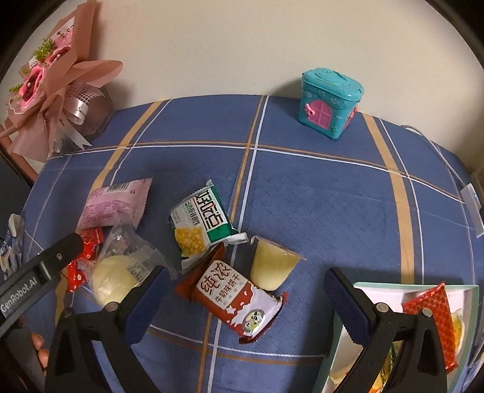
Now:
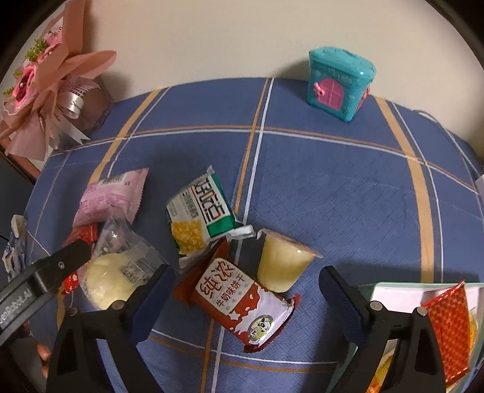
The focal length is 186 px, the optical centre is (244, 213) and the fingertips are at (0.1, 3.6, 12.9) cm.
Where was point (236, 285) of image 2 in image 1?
[233, 283]
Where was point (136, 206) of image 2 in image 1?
[140, 213]
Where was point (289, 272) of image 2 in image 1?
[278, 273]
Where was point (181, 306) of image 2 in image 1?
[182, 303]
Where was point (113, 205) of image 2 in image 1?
[120, 211]
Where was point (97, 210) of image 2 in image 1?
[103, 215]
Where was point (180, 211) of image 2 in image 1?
[182, 218]
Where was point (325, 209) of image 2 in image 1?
[310, 218]
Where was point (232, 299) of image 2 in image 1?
[229, 295]
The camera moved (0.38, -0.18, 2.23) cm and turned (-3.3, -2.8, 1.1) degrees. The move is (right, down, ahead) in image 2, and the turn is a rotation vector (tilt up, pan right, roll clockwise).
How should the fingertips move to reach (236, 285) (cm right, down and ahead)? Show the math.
In image 1: (233, 283)
Lens distortion: small
With the camera's turn undone = (233, 283) rotated by (3.3, 2.8, -1.1) degrees = (243, 271)
Parallax in y = 271 - 285 = -14 px
Pixels from centre = 271 - 213 = 58 px
Depth = (focal length * move down - pixels from centre * move ahead) / parallax = (186 * (-0.18) - 58 * 2.23) / (-14) = (-33.48 - 129.34) / (-14) = -162.82 / (-14) = 11.6 cm
Right of the camera ≈ -0.5 cm
Down from the camera ≈ 4.8 cm
Offset = (right, down, depth) - fingertips = (-0.5, 4.8, 11.6) - (0.1, 3.6, 12.9) = (-0.6, 1.2, -1.3) cm
Between the fingers? yes
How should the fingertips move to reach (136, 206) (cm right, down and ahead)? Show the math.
In image 1: (140, 213)
Lens distortion: too large to triangulate
Depth ≈ 16.5 cm
Right of the camera ≈ -11.0 cm
Down from the camera ≈ -0.6 cm
Offset = (right, down, depth) - fingertips = (-11.0, -0.6, 16.5) - (0.1, 3.6, 12.9) = (-11.1, -4.2, 3.6) cm
Between the fingers? no
